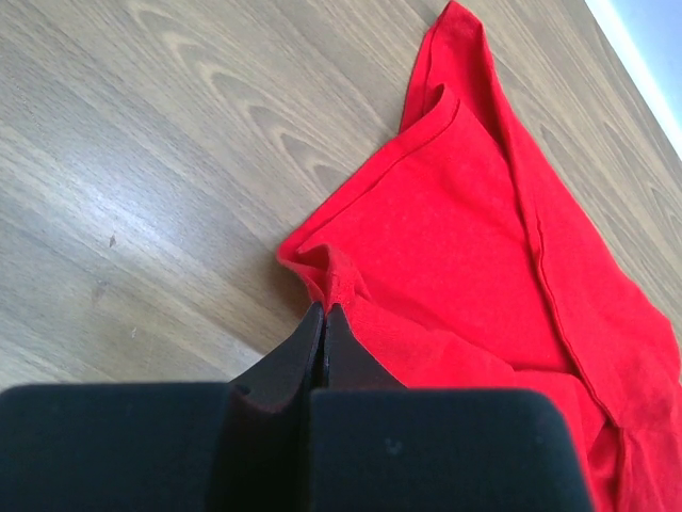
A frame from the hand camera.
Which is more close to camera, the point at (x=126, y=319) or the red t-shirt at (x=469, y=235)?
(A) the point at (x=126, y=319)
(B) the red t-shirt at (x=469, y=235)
(A) the point at (x=126, y=319)

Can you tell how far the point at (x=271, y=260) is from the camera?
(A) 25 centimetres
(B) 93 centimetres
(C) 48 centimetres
(A) 25 centimetres

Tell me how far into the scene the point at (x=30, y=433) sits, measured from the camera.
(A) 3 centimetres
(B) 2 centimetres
(A) 3 centimetres

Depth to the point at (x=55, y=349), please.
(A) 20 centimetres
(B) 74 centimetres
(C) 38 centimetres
(A) 20 centimetres

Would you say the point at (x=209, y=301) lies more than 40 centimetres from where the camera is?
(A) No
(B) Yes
(A) No

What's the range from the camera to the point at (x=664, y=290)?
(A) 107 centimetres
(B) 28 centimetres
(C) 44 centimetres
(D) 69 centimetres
(C) 44 centimetres

